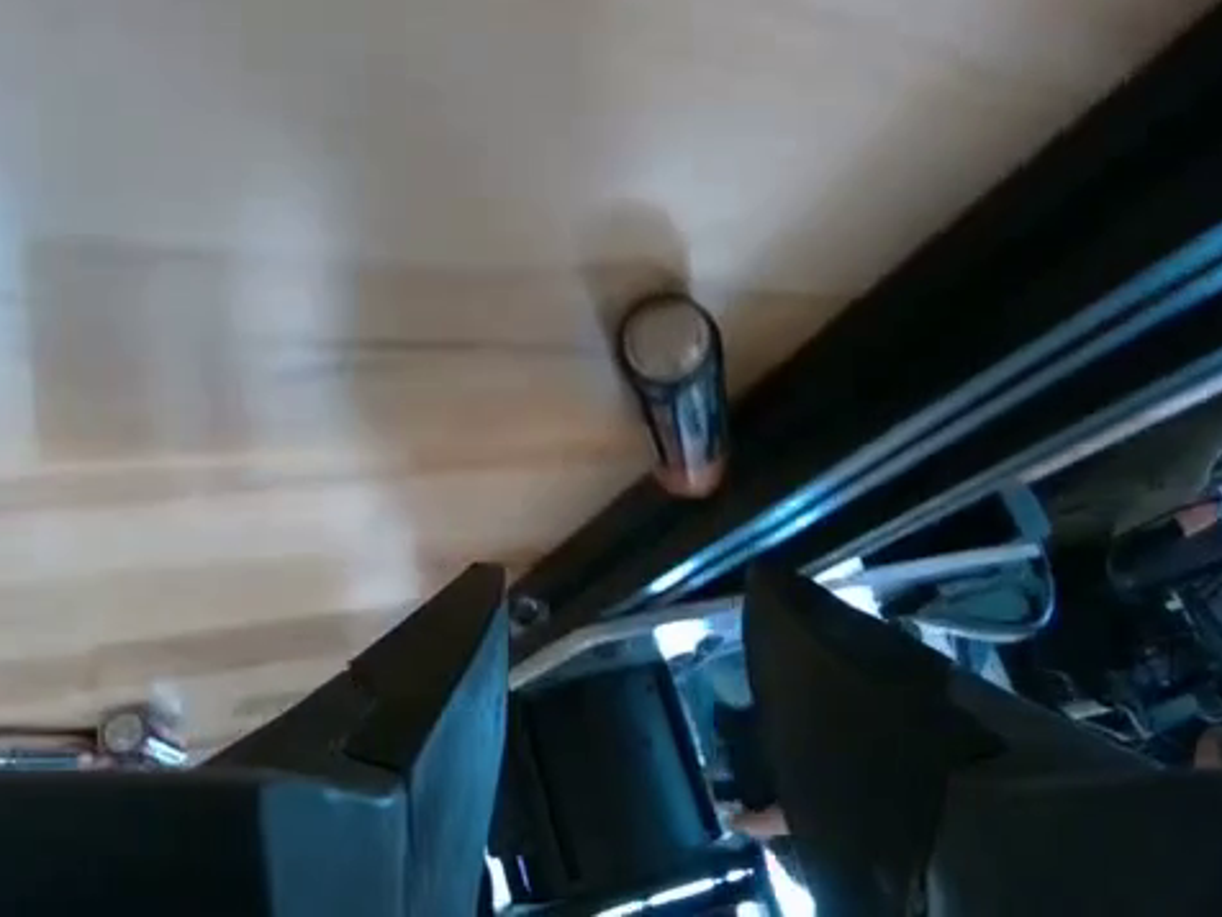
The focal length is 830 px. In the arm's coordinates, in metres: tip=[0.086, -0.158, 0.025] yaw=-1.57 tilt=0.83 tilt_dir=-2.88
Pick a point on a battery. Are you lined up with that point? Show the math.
Battery: pixel (668, 340)
Going straight down, the gripper lands at: (544, 376)
Error right in the picture ≈ 0.016 m
Error up in the picture ≈ 0.012 m
Picture right, in the arm's axes = (cos(yaw), sin(yaw)) = (cos(-1.57), sin(-1.57)) = (0.001, -1.000)
Picture up, in the arm's axes = (-sin(yaw), cos(yaw)) = (1.000, 0.001)
Move = error right · picture right + error up · picture up = 0.016 · (0.001, -1.000) + 0.012 · (1.000, 0.001) = (0.012, -0.016) m
New position = tip + move = (0.086, -0.158) + (0.012, -0.016) = (0.098, -0.174) m
Length of the move = √(0.012² + (-0.016)²) = 0.02000 m
Lined up (within 0.02 m)? 0.02000 ≥ 0.02, so no
